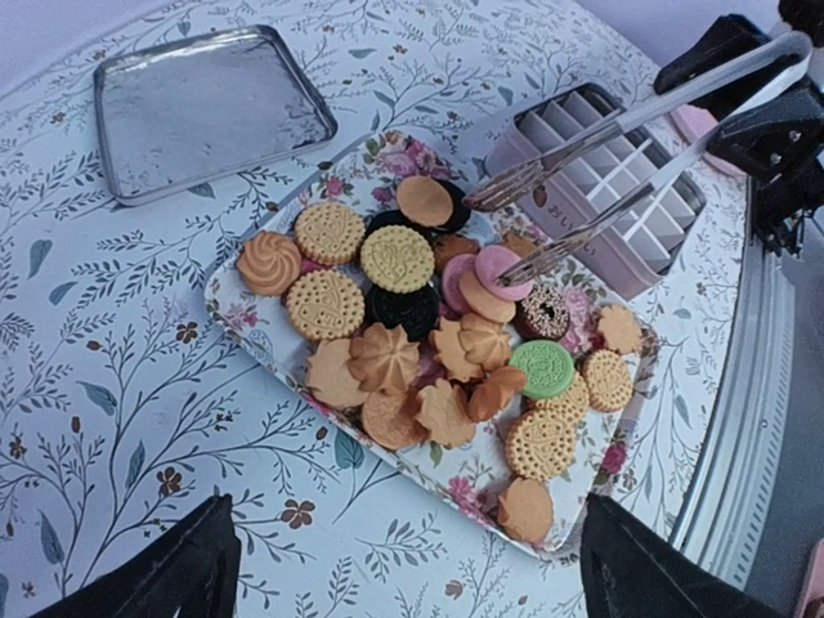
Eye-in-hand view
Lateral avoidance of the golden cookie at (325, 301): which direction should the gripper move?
right
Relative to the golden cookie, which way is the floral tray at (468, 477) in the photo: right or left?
right
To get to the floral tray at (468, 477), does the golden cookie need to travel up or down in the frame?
down
